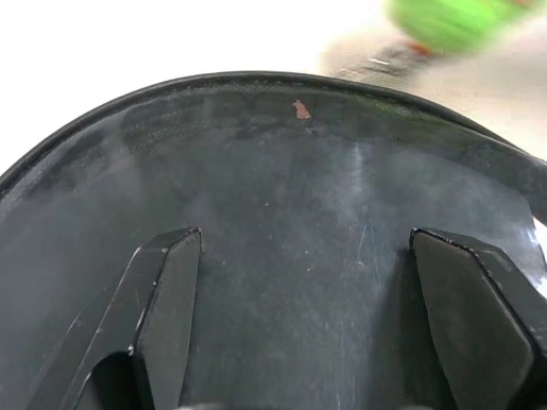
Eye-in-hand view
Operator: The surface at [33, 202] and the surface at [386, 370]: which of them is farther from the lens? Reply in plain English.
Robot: The surface at [33, 202], by depth.
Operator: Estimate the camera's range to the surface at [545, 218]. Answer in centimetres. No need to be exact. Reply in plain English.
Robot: The camera is 11cm from the surface at [545, 218].
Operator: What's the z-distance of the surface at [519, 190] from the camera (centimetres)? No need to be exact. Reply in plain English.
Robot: Somewhere near 12cm.
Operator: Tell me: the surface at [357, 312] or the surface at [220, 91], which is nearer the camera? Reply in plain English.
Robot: The surface at [357, 312] is in front.
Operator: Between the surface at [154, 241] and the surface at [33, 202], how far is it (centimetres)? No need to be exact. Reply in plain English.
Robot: About 5cm, straight-line.
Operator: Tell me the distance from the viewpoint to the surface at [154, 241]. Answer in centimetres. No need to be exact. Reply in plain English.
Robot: Its depth is about 9cm.
